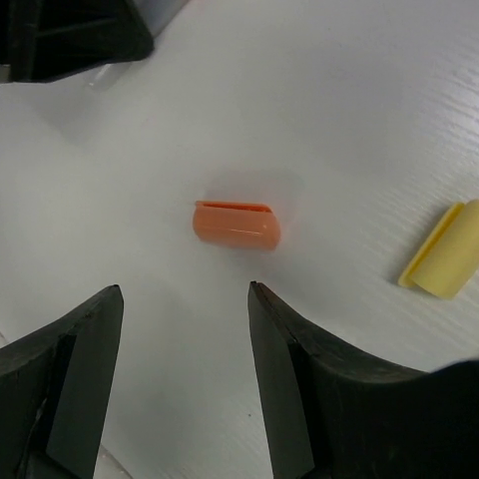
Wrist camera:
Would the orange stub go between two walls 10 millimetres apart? no
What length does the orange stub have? approximately 43 millimetres
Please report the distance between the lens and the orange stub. approximately 186 millimetres
